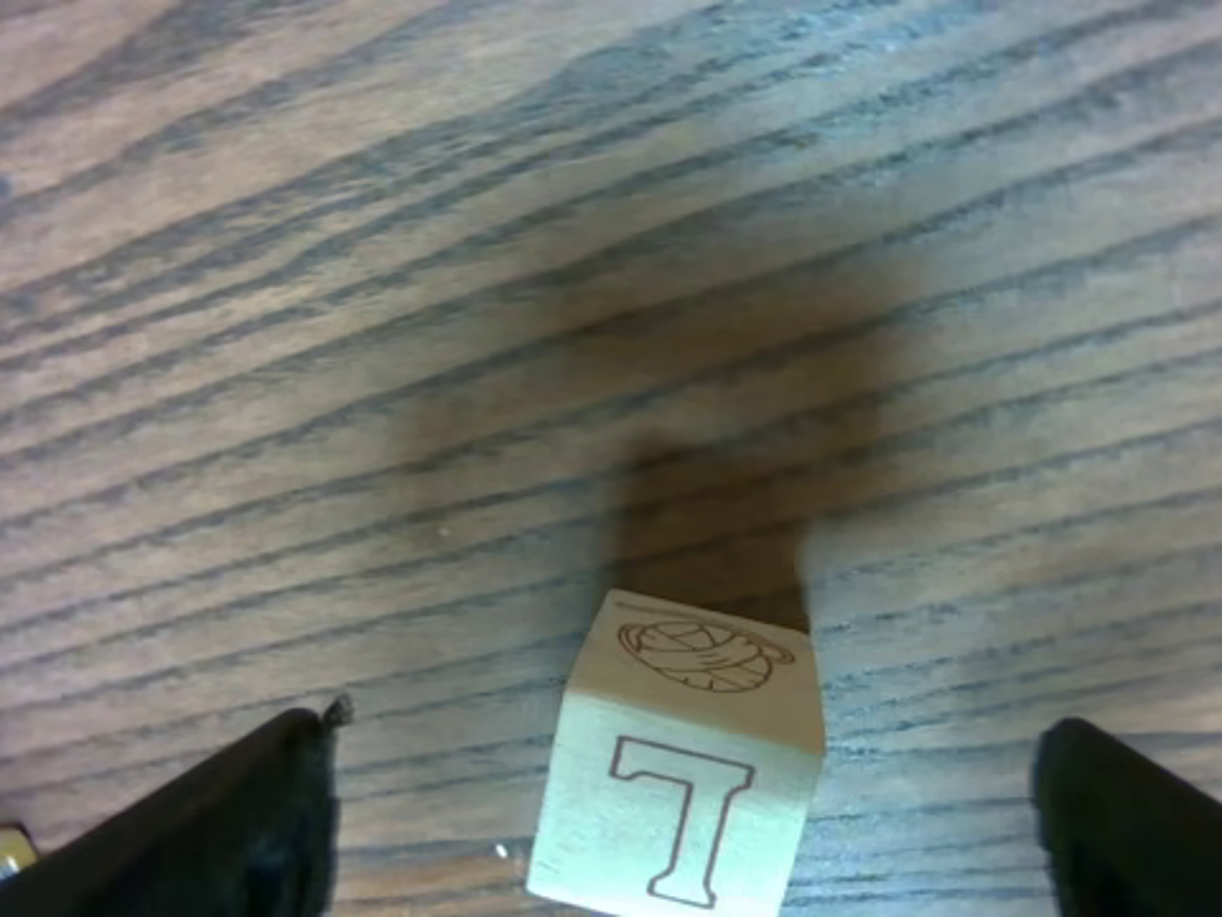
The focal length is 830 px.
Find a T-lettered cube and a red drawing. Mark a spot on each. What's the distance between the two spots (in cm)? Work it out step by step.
T-lettered cube: at (693, 734), depth ≈ 9.0 cm
Red drawing: at (716, 778), depth ≈ 9.0 cm
Offset across the image ≈ 0.6 cm
Depth offset = 9.0 - 9.0 = 0.0 cm
Distance = sqrt(offset across the image^2 + depth offset^2) = sqrt(0.6^2 + 0.0^2) = 0.6 cm
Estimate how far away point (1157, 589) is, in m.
0.115
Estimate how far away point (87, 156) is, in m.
0.112
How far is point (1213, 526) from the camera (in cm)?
11.3
